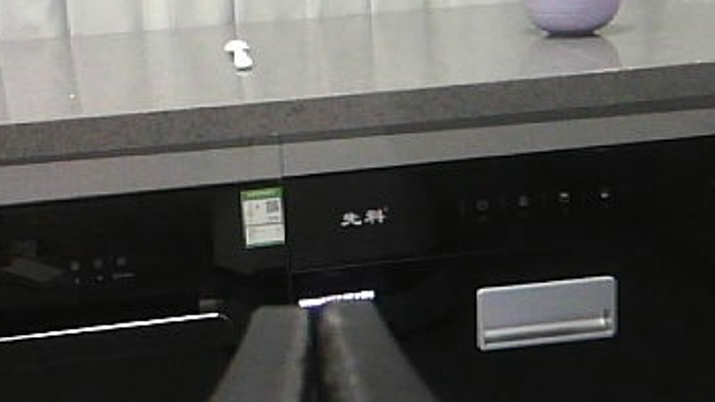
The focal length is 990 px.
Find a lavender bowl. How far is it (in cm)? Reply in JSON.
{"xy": [564, 9], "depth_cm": 126.3}
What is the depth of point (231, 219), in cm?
108.5
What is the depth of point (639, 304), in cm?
109.7
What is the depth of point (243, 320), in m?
1.050
